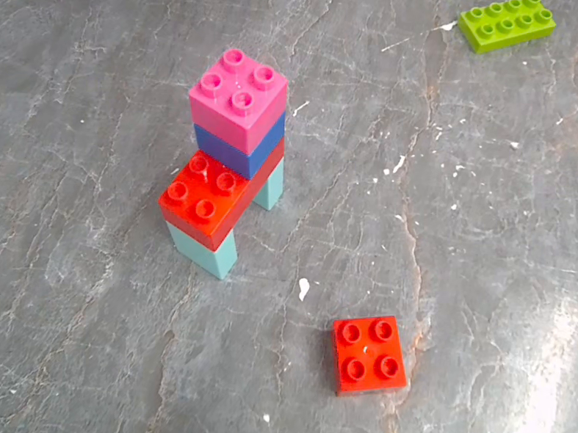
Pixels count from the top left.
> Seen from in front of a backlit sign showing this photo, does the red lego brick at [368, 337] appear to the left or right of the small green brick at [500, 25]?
Left
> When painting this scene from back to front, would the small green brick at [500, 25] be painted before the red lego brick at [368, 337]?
Yes
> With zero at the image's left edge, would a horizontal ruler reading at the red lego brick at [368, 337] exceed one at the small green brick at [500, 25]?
No
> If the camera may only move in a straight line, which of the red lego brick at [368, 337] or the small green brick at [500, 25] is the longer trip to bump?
The small green brick
